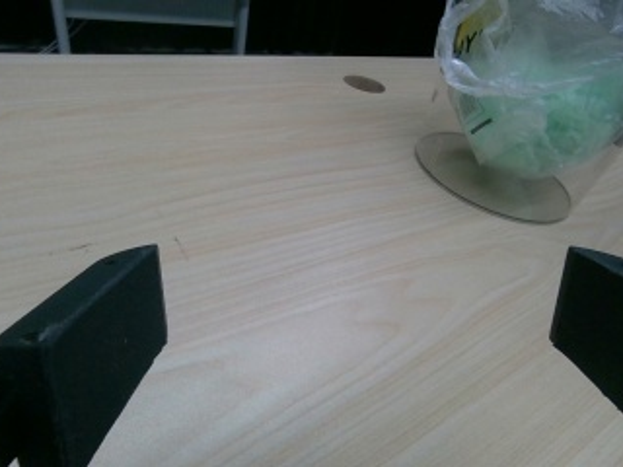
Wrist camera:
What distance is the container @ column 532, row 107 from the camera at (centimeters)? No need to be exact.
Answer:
about 28 centimeters
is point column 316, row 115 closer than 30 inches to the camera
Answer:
yep
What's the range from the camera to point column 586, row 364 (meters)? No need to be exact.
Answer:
about 0.09 meters
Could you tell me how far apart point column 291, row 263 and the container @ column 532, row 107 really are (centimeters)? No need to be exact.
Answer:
about 20 centimeters
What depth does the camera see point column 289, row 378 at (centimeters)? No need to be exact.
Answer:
about 18 centimeters
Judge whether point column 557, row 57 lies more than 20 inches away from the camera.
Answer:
nope
